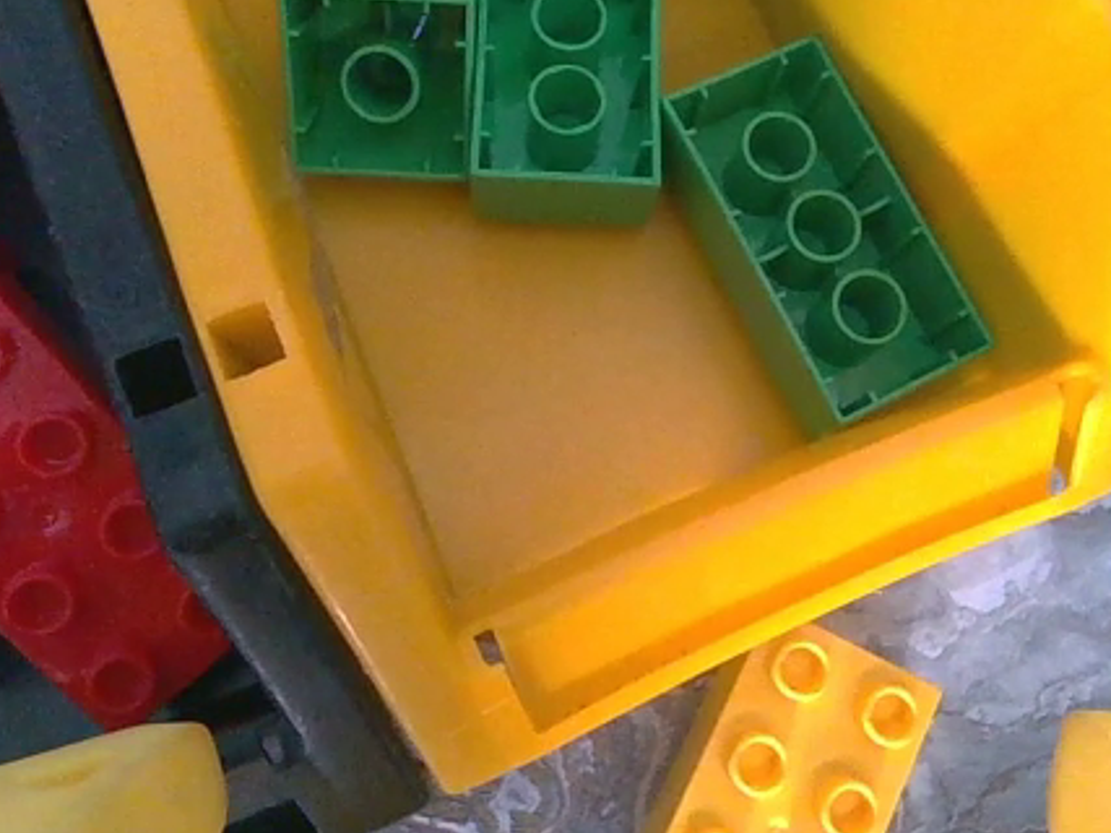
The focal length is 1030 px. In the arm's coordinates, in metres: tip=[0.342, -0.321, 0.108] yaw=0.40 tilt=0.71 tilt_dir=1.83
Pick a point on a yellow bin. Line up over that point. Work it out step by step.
Yellow bin: at (526, 456)
Spot straight below the gripper: (585, 736)
Gap right in the image ≈ -0.008 m
Gap up in the image ≈ 0.045 m
Image right, in the arm's axes = (cos(yaw), sin(yaw)) = (cos(0.40), sin(0.40)) = (0.921, 0.389)
Image up, in the arm's axes = (-sin(yaw), cos(yaw)) = (-0.389, 0.921)
Move = gap right × image right + gap up × image up = -0.008 × (0.921, 0.389) + 0.045 × (-0.389, 0.921) = (-0.025, 0.038) m
Target = tip + move = (0.342, -0.321) + (-0.025, 0.038) = (0.317, -0.283) m
Length of the move = √((-0.025)² + 0.038²) = 0.045 m
Lined up before the move (within 0.02 m)? 0.045 ≥ 0.02, so no
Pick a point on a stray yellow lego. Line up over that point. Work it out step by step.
Stray yellow lego: at (792, 769)
Spot straight below the gripper: (585, 736)
Gap right in the image ≈ 0.034 m
Gap up in the image ≈ -0.006 m
Image right, in the arm's axes = (cos(yaw), sin(yaw)) = (cos(0.40), sin(0.40)) = (0.921, 0.389)
Image up, in the arm's axes = (-sin(yaw), cos(yaw)) = (-0.389, 0.921)
Move = gap right × image right + gap up × image up = 0.034 × (0.921, 0.389) + (-0.006) × (-0.389, 0.921) = (0.034, 0.008) m
Target = tip + move = (0.342, -0.321) + (0.034, 0.008) = (0.376, -0.313) m
Length of the move = √(0.034² + 0.008²) = 0.035 m
Lined up before the move (within 0.02 m)? 0.035 ≥ 0.02, so no
